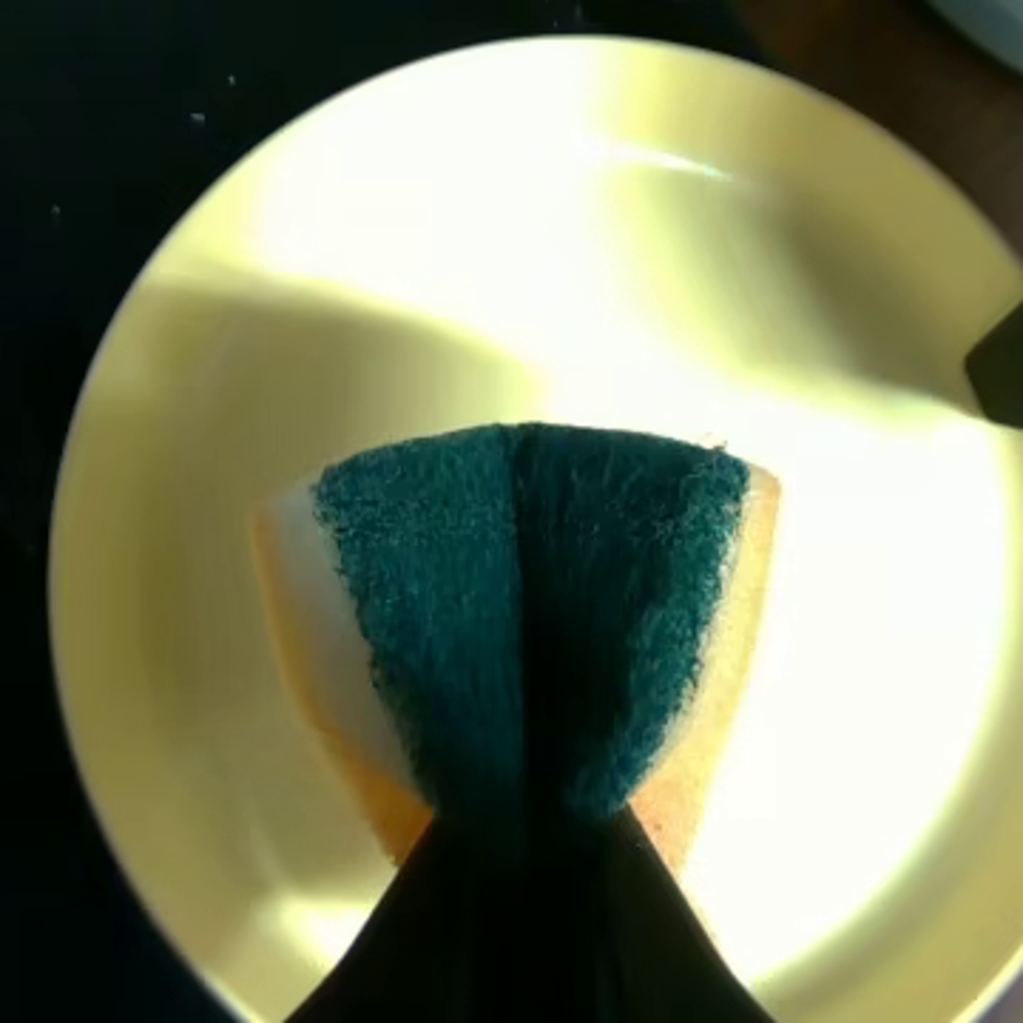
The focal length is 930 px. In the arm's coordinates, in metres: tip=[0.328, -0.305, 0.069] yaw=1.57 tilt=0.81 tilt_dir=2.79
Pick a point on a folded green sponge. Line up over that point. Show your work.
Folded green sponge: pixel (529, 615)
Spot straight below the gripper: (519, 840)
Gap right in the image ≈ -0.005 m
Gap up in the image ≈ 0.021 m
Image right, in the arm's axes = (cos(yaw), sin(yaw)) = (cos(1.57), sin(1.57)) = (0.001, 1.000)
Image up, in the arm's axes = (-sin(yaw), cos(yaw)) = (-1.000, 0.001)
Move = gap right × image right + gap up × image up = -0.005 × (0.001, 1.000) + 0.021 × (-1.000, 0.001) = (-0.021, -0.005) m
Target = tip + move = (0.328, -0.305) + (-0.021, -0.005) = (0.307, -0.310) m
Distance to move = √((-0.021)² + (-0.005)²) = 0.022 m
Already lined up (within 0.02 m)? 0.022 ≥ 0.02, so no
